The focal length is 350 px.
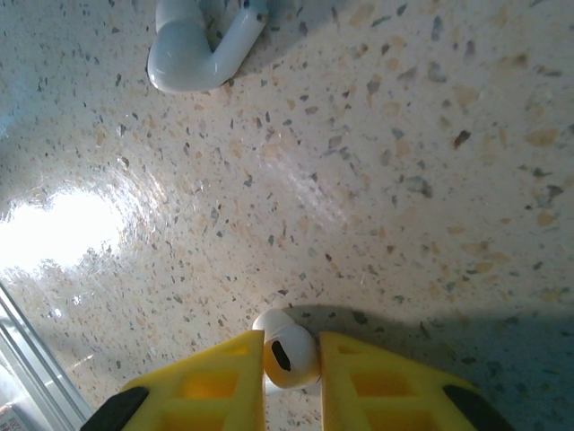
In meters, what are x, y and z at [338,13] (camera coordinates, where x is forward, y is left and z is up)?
(0.071, -0.010, 0.042)

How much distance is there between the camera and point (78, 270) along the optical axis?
166 mm

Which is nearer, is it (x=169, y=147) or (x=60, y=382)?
(x=169, y=147)

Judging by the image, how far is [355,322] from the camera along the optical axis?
0.09 m

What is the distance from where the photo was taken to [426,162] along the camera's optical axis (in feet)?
0.23

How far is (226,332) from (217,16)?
0.309ft

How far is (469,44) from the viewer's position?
61 mm

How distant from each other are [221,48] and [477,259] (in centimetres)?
7.2

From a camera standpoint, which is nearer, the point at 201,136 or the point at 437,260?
the point at 437,260

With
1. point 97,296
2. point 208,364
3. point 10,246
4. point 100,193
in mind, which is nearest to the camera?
point 208,364

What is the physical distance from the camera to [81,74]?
123mm

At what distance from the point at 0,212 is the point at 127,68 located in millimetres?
151

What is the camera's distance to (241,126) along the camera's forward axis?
0.09m

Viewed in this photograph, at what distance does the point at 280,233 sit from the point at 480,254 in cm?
4.8

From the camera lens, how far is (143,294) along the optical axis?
14.1cm

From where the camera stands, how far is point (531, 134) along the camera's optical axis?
0.06 meters

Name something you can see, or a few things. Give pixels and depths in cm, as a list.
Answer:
- table [404, 180]: 7.3 cm

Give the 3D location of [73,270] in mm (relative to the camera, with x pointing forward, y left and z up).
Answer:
(168, 104, -25)
